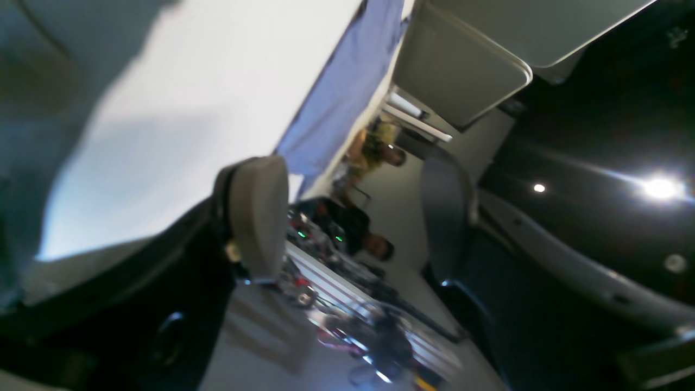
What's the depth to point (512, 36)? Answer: about 84.5 cm
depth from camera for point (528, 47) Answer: about 84.4 cm
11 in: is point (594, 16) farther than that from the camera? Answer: yes
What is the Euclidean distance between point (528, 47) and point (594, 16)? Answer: about 17.9 cm
